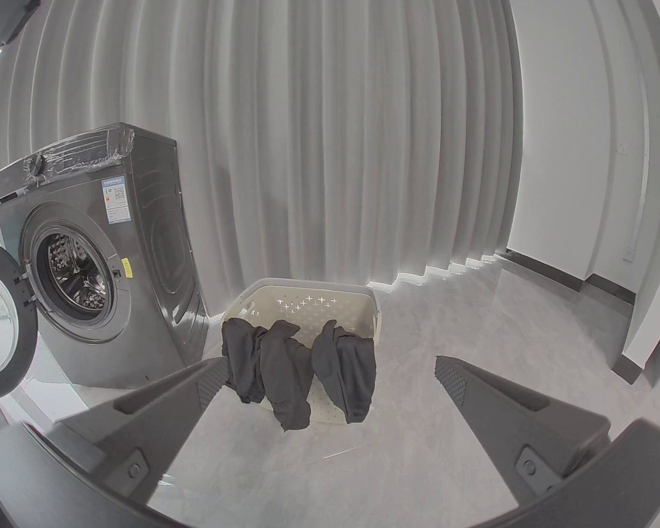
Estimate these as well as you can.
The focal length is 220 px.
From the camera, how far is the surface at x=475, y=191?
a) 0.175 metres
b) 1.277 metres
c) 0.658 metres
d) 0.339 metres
b
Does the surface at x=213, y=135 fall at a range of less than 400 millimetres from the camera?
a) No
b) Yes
a
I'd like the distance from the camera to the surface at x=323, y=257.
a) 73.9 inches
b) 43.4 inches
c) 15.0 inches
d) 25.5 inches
b
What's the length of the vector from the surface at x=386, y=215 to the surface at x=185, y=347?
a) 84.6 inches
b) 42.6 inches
b
